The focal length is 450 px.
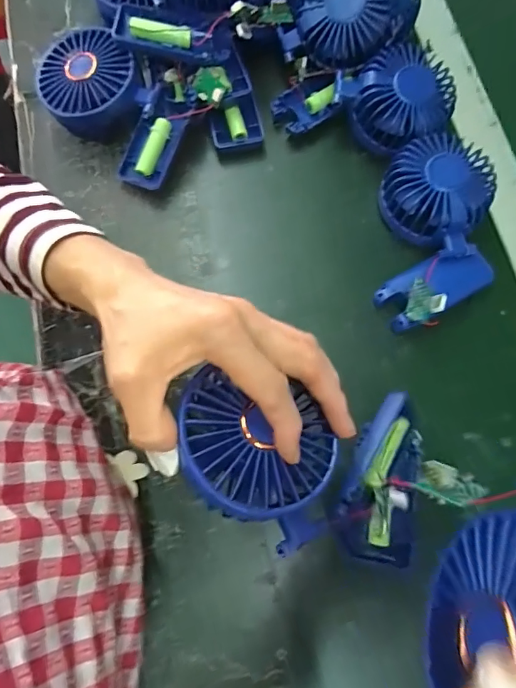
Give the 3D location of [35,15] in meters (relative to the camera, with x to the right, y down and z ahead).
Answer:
(-0.224, -0.331, 0.448)

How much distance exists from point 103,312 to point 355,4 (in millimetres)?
334

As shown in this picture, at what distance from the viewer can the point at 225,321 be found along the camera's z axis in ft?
0.69

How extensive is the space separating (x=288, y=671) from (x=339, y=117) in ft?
1.46

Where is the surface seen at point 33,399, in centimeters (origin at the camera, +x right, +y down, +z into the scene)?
(-10.3, 2.6, 20.5)

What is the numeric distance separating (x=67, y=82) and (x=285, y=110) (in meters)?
0.19

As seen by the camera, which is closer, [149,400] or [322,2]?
[149,400]

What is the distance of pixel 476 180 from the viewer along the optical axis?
13.93 inches

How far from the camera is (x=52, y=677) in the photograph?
0.577ft

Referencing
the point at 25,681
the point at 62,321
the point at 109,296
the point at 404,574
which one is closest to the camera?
the point at 25,681

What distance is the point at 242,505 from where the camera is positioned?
21.3 centimetres

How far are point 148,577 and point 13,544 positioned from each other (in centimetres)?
15.7

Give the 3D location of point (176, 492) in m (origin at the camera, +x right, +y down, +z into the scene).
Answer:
(-0.060, 0.109, 0.327)

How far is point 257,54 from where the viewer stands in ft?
1.40

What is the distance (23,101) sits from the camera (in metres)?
0.42

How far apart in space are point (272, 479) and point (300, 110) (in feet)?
1.11

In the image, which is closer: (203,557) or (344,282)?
(203,557)

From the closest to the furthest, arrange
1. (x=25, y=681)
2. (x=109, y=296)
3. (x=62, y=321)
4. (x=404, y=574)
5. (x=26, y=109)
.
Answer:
(x=25, y=681), (x=109, y=296), (x=404, y=574), (x=62, y=321), (x=26, y=109)

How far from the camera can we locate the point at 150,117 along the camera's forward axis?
384 millimetres

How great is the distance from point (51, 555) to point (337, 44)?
0.42 metres

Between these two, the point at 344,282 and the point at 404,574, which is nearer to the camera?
the point at 404,574

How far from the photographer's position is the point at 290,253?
0.38 meters

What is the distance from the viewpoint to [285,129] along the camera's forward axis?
0.41 m
